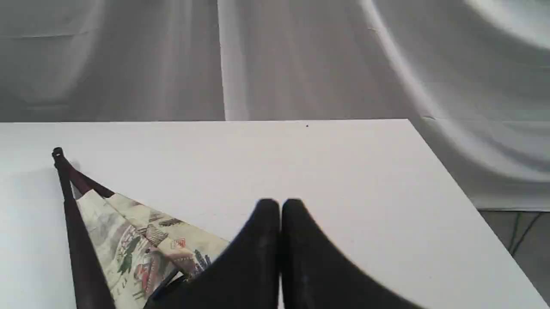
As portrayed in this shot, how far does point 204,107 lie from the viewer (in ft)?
4.849

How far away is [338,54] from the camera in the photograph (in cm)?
138.9

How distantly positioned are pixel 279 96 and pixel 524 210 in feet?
3.831

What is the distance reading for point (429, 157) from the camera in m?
0.574

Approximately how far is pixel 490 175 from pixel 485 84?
15.75 inches

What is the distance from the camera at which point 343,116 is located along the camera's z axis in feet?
4.829

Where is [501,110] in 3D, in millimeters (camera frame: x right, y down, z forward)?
(839, -69, 1493)

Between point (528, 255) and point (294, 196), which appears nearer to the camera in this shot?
point (294, 196)

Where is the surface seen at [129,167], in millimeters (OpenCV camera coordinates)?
(-212, 55, 560)

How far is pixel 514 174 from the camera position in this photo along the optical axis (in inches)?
63.32

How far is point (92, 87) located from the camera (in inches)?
58.73

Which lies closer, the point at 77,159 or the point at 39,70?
the point at 77,159

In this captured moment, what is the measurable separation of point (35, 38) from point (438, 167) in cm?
146.0

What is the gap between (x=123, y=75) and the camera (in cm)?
145.9

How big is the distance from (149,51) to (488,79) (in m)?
1.234

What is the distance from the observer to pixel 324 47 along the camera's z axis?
138.0 centimetres
